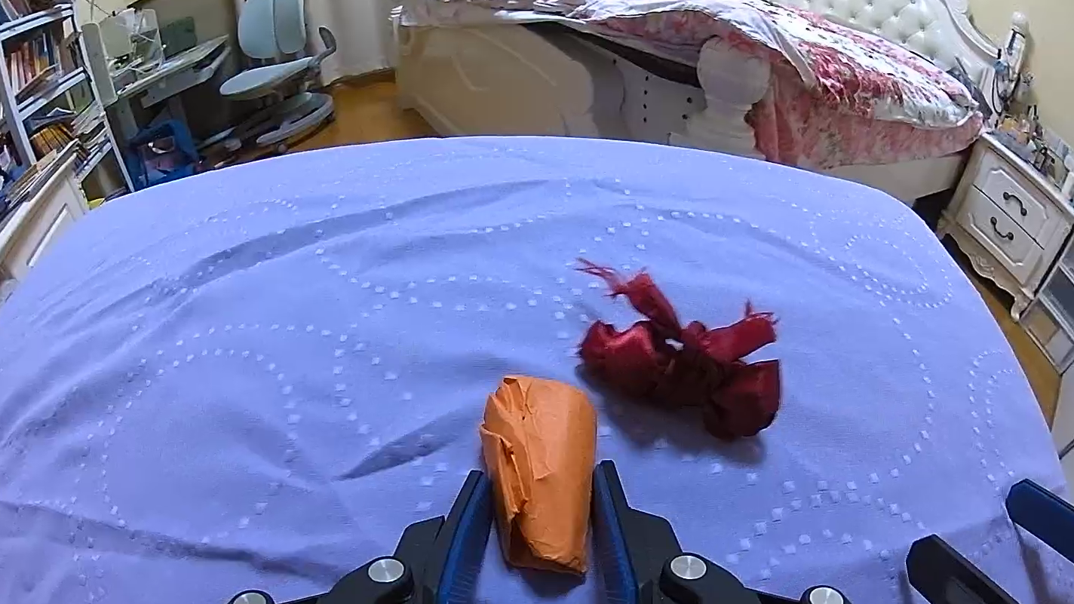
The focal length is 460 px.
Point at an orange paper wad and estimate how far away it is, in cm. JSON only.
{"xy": [539, 424], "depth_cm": 11.8}
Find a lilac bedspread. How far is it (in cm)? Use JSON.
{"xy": [246, 373], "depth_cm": 15.3}
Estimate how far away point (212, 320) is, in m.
0.17
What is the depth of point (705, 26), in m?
0.40
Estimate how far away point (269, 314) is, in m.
0.17
